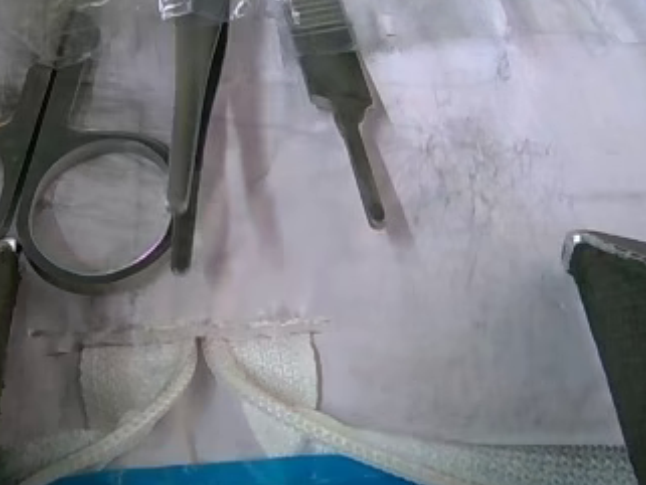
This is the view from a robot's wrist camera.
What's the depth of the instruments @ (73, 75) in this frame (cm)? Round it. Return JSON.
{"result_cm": 11}

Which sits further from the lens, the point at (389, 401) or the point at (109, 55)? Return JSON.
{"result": "point at (109, 55)"}

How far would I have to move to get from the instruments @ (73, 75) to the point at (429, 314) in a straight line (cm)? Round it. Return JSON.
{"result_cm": 6}

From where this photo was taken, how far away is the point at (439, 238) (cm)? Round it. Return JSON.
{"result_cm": 10}

